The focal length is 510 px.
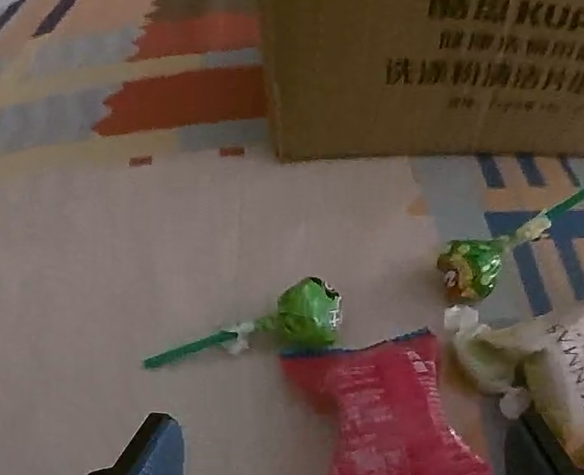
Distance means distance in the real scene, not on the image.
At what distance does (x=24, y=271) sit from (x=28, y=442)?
8.8 centimetres

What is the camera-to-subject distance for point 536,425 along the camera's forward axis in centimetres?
9.4

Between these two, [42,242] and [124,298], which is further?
[42,242]

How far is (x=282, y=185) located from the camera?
0.246 meters

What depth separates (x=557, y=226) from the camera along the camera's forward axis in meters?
0.220

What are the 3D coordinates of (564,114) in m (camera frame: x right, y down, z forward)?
(0.135, -0.066, 0.225)

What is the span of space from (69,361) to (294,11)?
167mm

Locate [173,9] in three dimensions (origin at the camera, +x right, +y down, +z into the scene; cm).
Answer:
(-10.5, -19.9, 40.2)

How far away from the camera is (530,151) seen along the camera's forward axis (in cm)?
24.8

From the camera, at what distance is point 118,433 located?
172 millimetres

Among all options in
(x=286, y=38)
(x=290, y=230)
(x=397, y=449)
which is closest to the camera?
(x=397, y=449)

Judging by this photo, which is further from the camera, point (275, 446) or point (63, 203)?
point (63, 203)

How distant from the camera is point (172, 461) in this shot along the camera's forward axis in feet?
0.340

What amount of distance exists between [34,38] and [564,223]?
45.8cm

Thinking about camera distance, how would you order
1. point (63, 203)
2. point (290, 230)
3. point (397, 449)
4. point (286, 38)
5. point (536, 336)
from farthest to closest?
point (63, 203) > point (290, 230) > point (286, 38) > point (536, 336) > point (397, 449)

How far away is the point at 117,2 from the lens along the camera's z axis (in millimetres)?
436

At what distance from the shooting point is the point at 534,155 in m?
0.251

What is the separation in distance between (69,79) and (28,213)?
140 millimetres

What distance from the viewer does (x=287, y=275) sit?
0.695 feet

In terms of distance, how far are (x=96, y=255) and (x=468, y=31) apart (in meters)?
0.193

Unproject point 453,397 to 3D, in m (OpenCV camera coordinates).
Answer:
(0.058, 0.058, 0.171)

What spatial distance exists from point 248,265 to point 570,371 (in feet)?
0.443

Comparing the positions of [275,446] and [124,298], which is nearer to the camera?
[275,446]
